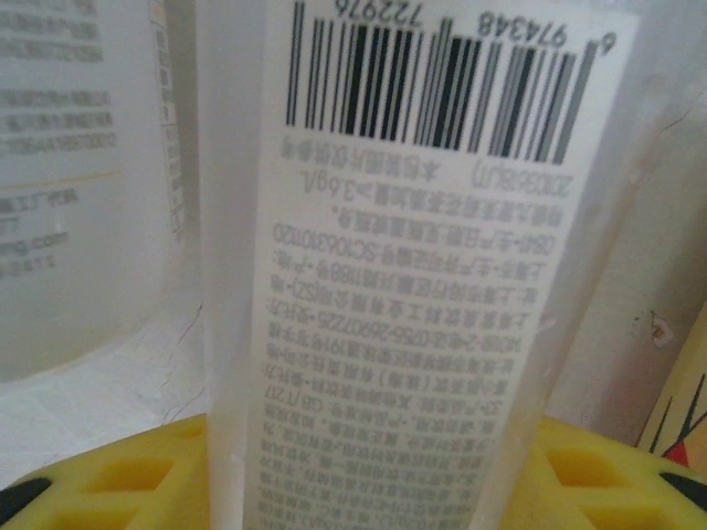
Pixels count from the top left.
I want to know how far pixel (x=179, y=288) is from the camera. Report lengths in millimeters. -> The depth is 120 mm.
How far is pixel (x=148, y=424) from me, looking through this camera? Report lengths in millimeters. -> It's roughly 140 mm from the lens.
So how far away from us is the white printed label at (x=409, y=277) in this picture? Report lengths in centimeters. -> Somewhere near 5 cm.
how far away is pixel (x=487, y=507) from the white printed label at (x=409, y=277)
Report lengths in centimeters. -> Approximately 4 cm.
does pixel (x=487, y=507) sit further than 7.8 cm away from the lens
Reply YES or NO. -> NO.
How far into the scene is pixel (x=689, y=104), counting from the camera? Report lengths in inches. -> Around 4 in.
